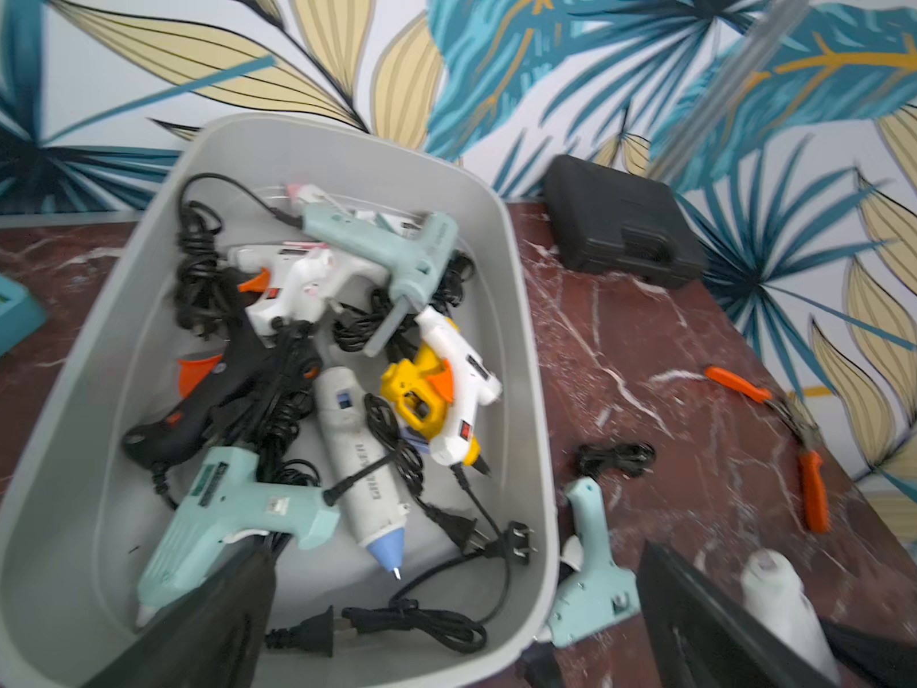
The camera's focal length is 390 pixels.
the white glue gun at (476, 388) range from camera (centimetres)	34.9
the storage box at (83, 519) left/right of gripper	left
end effector approach offset of the mint hot melt glue gun at (415, 259) (centimetres)	32.2
lateral correction for the white glue gun at (476, 388)	right
the mint hot melt glue gun at (415, 259) left/right of gripper	left
